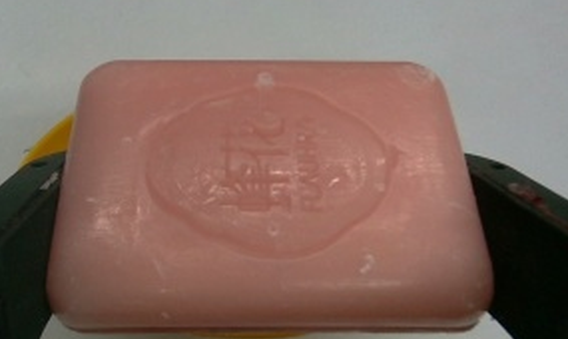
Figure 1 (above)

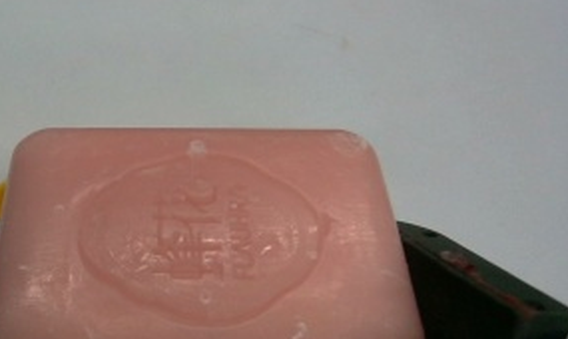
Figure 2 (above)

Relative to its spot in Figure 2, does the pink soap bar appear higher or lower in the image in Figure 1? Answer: higher
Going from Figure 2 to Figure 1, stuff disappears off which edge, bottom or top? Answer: top
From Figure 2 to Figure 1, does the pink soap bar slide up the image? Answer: yes
